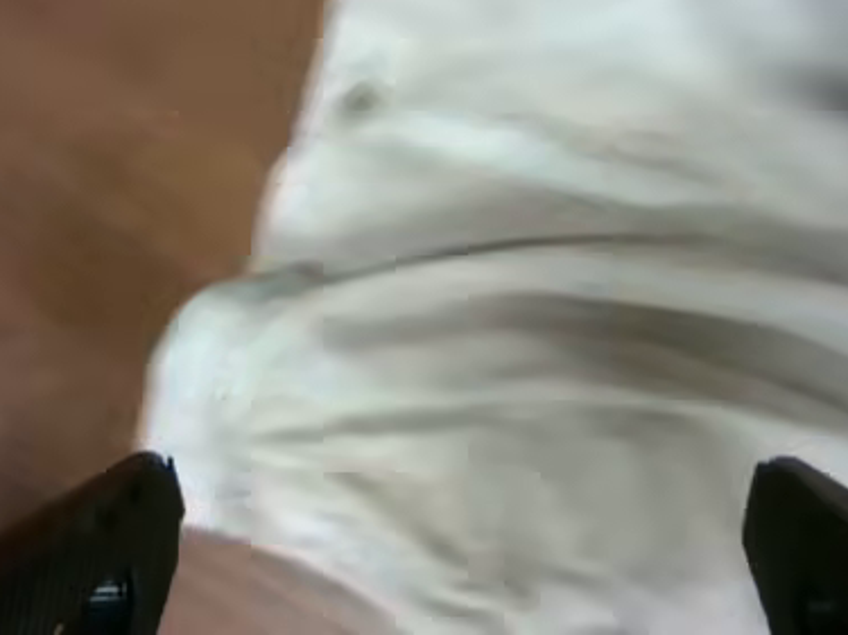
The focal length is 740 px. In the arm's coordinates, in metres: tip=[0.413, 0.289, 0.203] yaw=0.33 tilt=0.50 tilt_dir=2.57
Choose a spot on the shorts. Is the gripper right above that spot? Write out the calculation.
Shorts: pixel (650, 276)
Where the gripper would land: (631, 294)
Gap right in the image ≈ 0.007 m
Gap up in the image ≈ 0.008 m
Image right, in the arm's axes = (cos(yaw), sin(yaw)) = (cos(0.33), sin(0.33)) = (0.946, 0.324)
Image up, in the arm's axes = (-sin(yaw), cos(yaw)) = (-0.324, 0.946)
Move = gap right × image right + gap up × image up = 0.007 × (0.946, 0.324) + 0.008 × (-0.324, 0.946) = (0.004, 0.010) m
Target = tip + move = (0.413, 0.289) + (0.004, 0.010) = (0.417, 0.299) m
Length of the move = √(0.004² + 0.010²) = 0.011 m
Lined up (within 0.02 m)? 0.011 < 0.02, so yes
